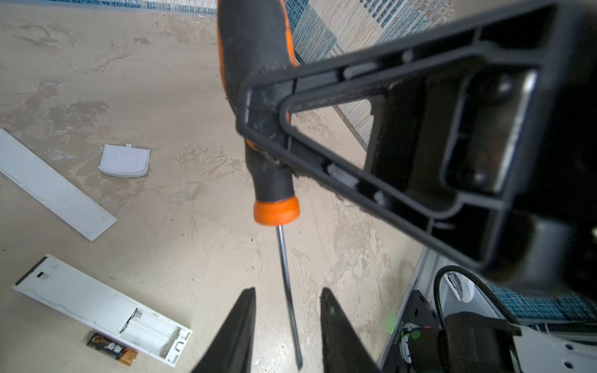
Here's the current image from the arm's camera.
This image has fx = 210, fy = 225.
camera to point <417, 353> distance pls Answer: roughly 316 mm
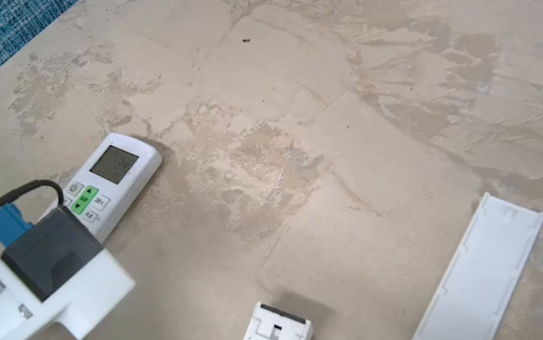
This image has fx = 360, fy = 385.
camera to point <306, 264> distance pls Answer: roughly 217 mm
